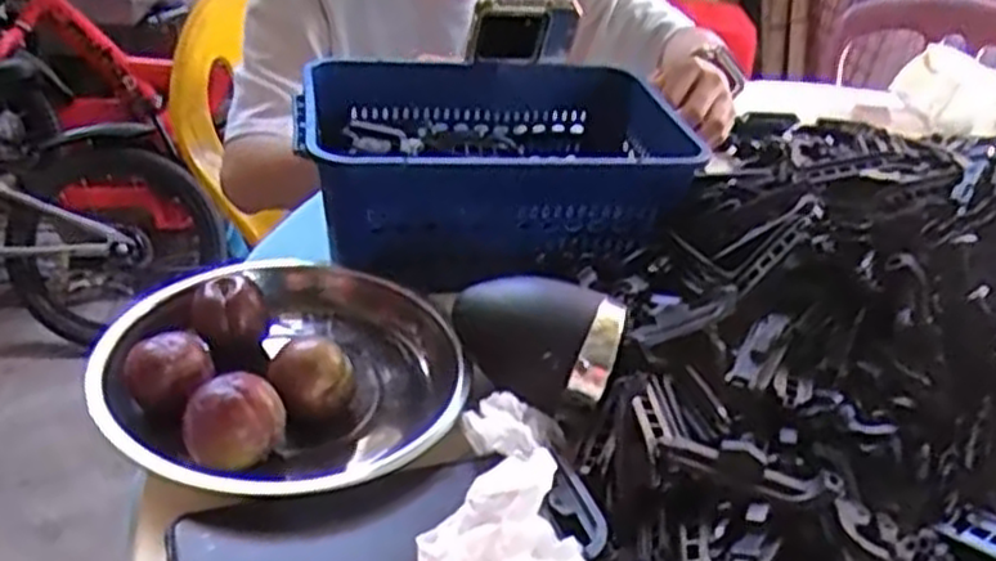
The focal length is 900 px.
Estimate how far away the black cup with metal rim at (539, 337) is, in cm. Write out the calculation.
Opposite edges: (452, 321), (625, 321)
Actual size ≈ 9.0 cm
Apparent size = 625 - 452 = 173 px
Distance from the camera = focal length × actual size / apparent size = 900 × 9.0 / 173 = 46.8 cm
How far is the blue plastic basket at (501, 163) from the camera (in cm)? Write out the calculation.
Opposite edges: (296, 149), (708, 149)
Actual size ≈ 28.6 cm
Apparent size = 708 - 296 = 412 px
Distance from the camera = focal length × actual size / apparent size = 900 × 28.6 / 412 = 62.5 cm
